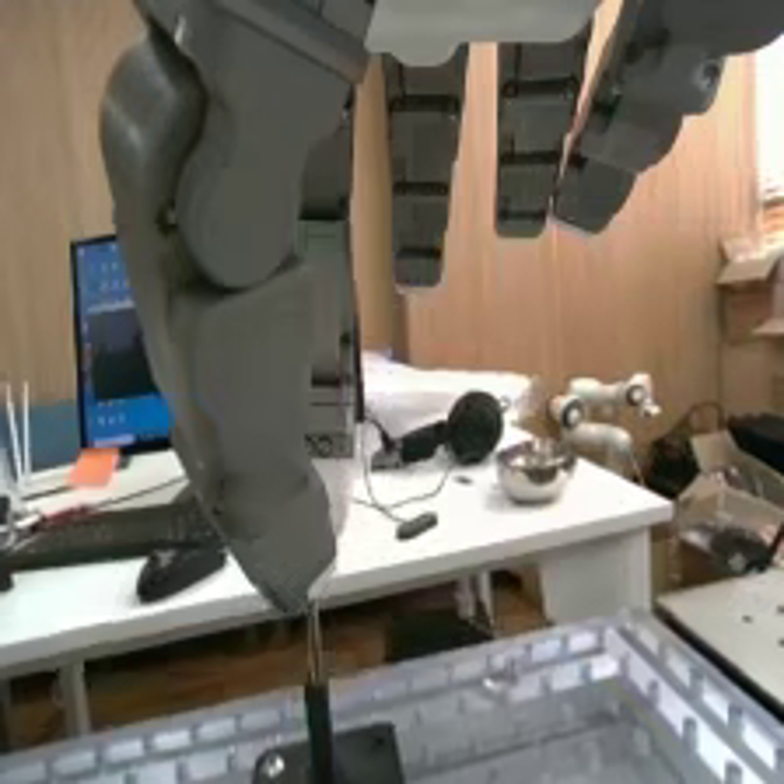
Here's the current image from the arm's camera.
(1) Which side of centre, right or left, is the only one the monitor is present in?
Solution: left
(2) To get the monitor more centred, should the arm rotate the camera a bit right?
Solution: no
